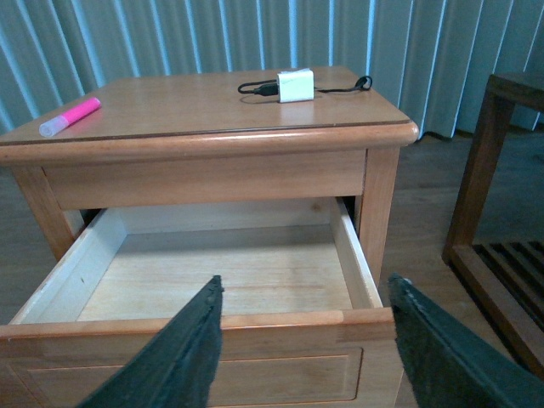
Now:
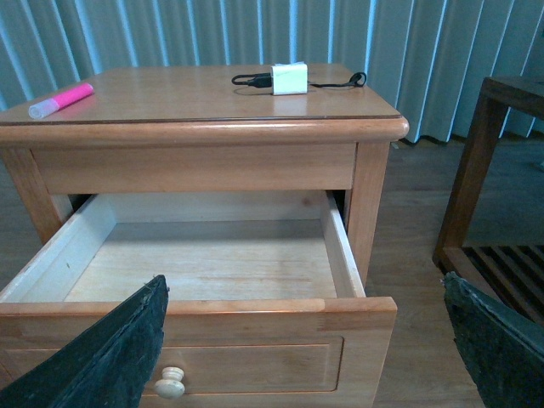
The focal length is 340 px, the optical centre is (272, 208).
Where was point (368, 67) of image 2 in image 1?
[369, 68]
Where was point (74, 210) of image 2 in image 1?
[85, 224]
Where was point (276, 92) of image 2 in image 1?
[283, 99]
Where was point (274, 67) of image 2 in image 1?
[280, 75]
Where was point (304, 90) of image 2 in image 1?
[311, 96]
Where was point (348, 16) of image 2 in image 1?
[347, 16]
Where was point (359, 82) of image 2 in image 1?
[365, 85]
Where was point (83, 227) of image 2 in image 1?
[95, 241]
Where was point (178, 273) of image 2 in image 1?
[191, 283]
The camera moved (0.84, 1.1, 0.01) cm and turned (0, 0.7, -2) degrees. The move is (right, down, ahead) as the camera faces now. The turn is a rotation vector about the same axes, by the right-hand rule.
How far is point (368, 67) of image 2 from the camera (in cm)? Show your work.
Match in image 1: (369, 68)
Lens distortion: small
Corrected for the turn = (369, 68) rotated by (0, -0.7, 2) degrees = (369, 72)
Parallax in y = 72 - 67 = 5 px, too small to triangulate
Depth ≈ 140.8 cm
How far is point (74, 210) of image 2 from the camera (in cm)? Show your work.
Match in image 1: (85, 224)
Lens distortion: small
Corrected for the turn = (85, 224) rotated by (0, -0.7, 2) degrees = (79, 217)
Parallax in y = 217 - 210 = 7 px, too small to triangulate
Depth ≈ 46.1 cm
